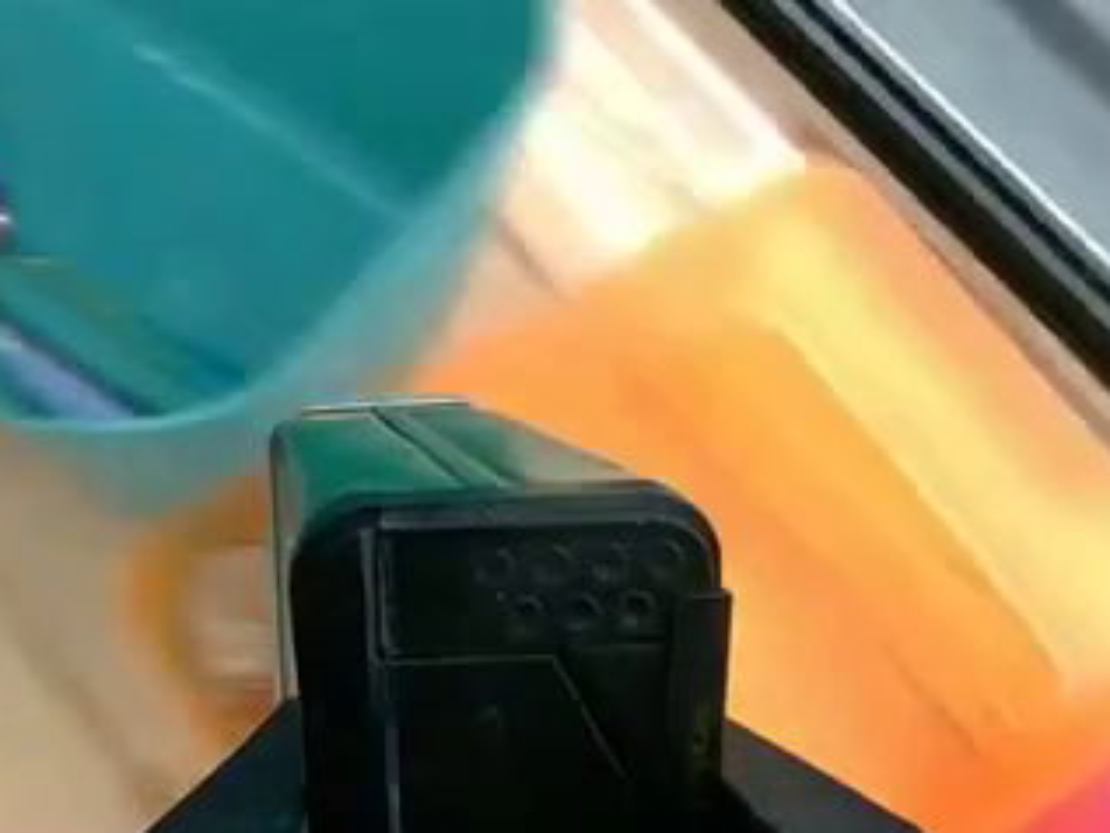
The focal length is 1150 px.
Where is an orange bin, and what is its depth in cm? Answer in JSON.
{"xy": [985, 610], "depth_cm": 36.8}
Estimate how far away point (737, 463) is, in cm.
38.4
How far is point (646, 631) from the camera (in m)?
0.083
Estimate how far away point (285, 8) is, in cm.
38.6
